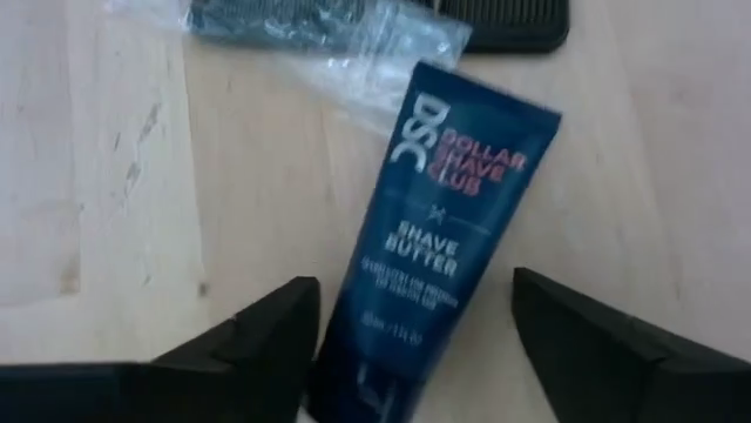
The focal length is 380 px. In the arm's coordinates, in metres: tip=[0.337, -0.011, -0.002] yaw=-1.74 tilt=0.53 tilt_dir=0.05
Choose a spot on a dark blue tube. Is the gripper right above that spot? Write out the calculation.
Dark blue tube: at (434, 248)
Where the gripper would land: (413, 282)
Error right in the image ≈ 0.006 m
Error up in the image ≈ 0.008 m
Image right, in the arm's axes = (cos(yaw), sin(yaw)) = (cos(-1.74), sin(-1.74)) = (-0.168, -0.986)
Image up, in the arm's axes = (-sin(yaw), cos(yaw)) = (0.986, -0.168)
Move = error right × image right + error up × image up = 0.006 × (-0.168, -0.986) + 0.008 × (0.986, -0.168) = (0.007, -0.007) m
New position = tip + move = (0.337, -0.011) + (0.007, -0.007) = (0.344, -0.018) m
Length of the move = √(0.007² + (-0.007)²) = 0.010 m
Lined up (within 0.02 m)? 0.010 < 0.02, so yes
